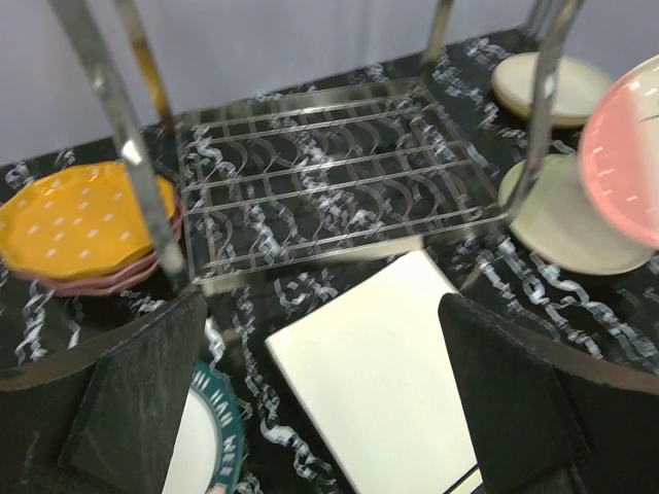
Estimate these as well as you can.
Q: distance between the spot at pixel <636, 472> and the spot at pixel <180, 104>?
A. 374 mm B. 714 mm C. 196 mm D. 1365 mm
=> B. 714 mm
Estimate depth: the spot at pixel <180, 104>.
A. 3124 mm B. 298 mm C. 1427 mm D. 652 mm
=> D. 652 mm
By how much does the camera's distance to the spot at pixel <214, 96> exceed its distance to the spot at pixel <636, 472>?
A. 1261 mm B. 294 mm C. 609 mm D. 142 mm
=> C. 609 mm
